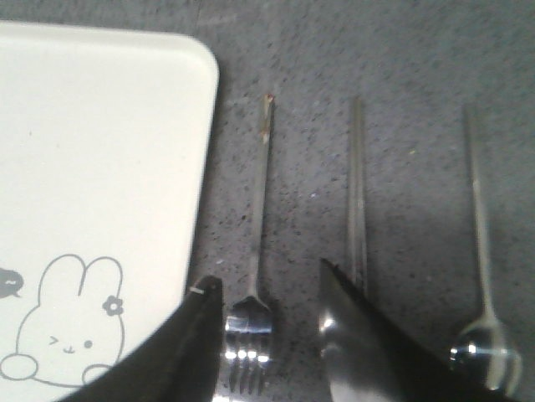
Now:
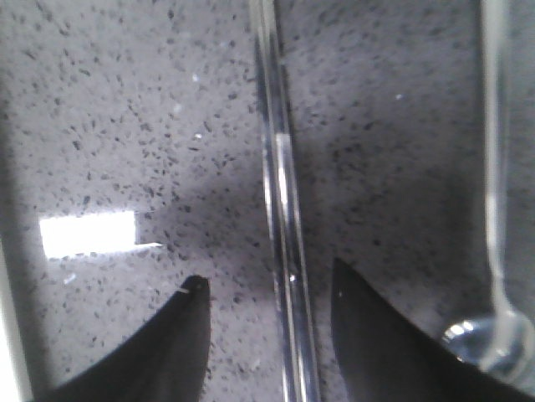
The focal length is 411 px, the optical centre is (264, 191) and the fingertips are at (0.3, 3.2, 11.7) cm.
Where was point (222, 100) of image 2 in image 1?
[328, 180]
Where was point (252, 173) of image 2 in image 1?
[339, 220]
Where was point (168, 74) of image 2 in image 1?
[302, 163]
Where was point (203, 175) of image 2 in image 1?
[311, 216]
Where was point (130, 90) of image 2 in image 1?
[281, 167]
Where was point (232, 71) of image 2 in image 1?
[336, 167]
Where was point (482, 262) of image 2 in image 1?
[479, 296]
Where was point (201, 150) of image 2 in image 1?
[312, 202]
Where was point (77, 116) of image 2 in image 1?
[250, 175]
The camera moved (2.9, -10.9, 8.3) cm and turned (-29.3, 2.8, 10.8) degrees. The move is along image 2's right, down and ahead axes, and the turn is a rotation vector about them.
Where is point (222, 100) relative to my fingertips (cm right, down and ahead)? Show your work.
Match in image 1: (328, 180)
Lens distortion: small
Without the rotation = (328, 180) rotated by (29.3, -2.8, -10.8) degrees = (290, -65)
Parallax in y = -65 - 100 = -165 px
Pixels from centre = -65 - 191 = -256 px
Depth = (focal length * move down - pixels from centre * move ahead) / parallax = (411 * (-10.9) - (-256) * 8.3) / (-165) = (-4479.9 - (-2124.8)) / (-165) = -2355.1 / (-165) = 14.3 cm
Right of the camera = (x - centre x) * depth / focal length = (222 - 264) * 14.3 / 411 = -1.5 cm
Down from the camera = (y - centre y) * depth / focal length = (100 - 191) * 14.3 / 411 = -3.2 cm
From the fingertips = (right, down, depth) - fingertips = (-1.5, -3.2, 14.3) - (0.3, 3.2, 11.7) = (-1.8, -6.4, 2.6) cm
Between the fingers? no
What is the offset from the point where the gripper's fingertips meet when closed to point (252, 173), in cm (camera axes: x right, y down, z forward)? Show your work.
Match in image 1: (339, 220)
Lens distortion: small
Without the rotation = (339, 220) rotated by (29.3, -2.8, -10.8) degrees = (308, -16)
Parallax in y = -16 - 173 = -189 px
Pixels from centre = -16 - 191 = -207 px
Depth = (focal length * move down - pixels from centre * move ahead) / parallax = (411 * (-10.9) - (-207) * 8.3) / (-189) = (-4479.9 - (-1718.1)) / (-189) = -2761.8 / (-189) = 14.6 cm
Right of the camera = (x - centre x) * depth / focal length = (252 - 264) * 14.6 / 411 = -0.4 cm
Down from the camera = (y - centre y) * depth / focal length = (173 - 191) * 14.6 / 411 = -0.6 cm
From the fingertips = (right, down, depth) - fingertips = (-0.4, -0.6, 14.6) - (0.3, 3.2, 11.7) = (-0.7, -3.8, 2.9) cm
Between the fingers? no
